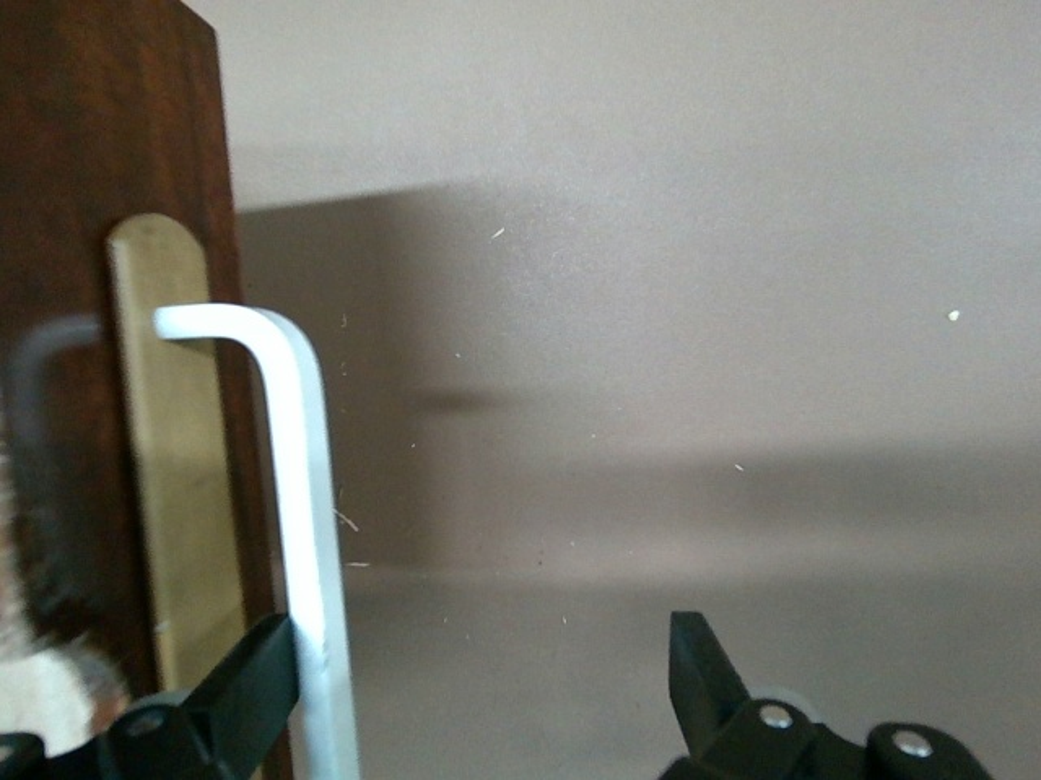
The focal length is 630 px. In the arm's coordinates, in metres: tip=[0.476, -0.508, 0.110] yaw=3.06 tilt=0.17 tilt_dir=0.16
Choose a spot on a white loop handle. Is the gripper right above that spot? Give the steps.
White loop handle: pixel (301, 488)
Going straight down, the gripper lands at: (546, 500)
Offset right in the image ≈ -0.036 m
Offset up in the image ≈ 0.045 m
Image right, in the arm's axes = (cos(yaw), sin(yaw)) = (cos(3.06), sin(3.06)) = (-0.997, 0.082)
Image up, in the arm's axes = (-sin(yaw), cos(yaw)) = (-0.082, -0.997)
Move = offset right * image right + offset up * image up = -0.036 * (-0.997, 0.082) + 0.045 * (-0.082, -0.997) = (0.032, -0.048) m
New position = tip + move = (0.476, -0.508) + (0.032, -0.048) = (0.508, -0.556) m
Distance to move = sqrt(0.032^2 + (-0.048)^2) = 0.058 m
Lined up (within 0.02 m)? 0.058 >= 0.02, so no
